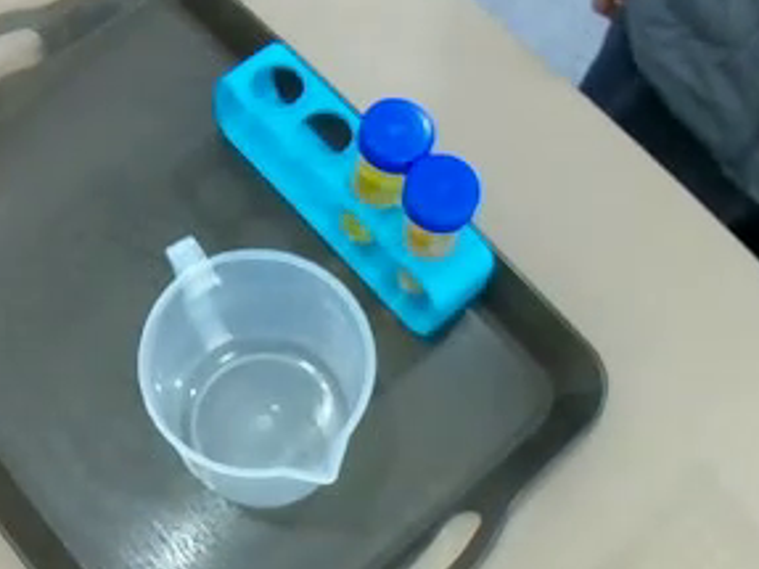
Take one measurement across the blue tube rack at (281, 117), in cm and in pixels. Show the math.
Actual size ≈ 17.3 cm
Edges: (233, 69), (467, 303)
Size in the image = √((467 − 233)² + (303 − 69)²) = 331 px
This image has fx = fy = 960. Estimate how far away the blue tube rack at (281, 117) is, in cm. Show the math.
Depth = focal length × actual size / size in the image = 960 × 17.3 / 331 = 50.2 cm
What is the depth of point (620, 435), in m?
0.492
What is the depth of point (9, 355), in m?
0.501
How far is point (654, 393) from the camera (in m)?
0.499
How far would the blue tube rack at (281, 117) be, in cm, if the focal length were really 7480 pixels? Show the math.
Depth = focal length × actual size / size in the image = 7480 × 17.3 / 331 = 390.9 cm
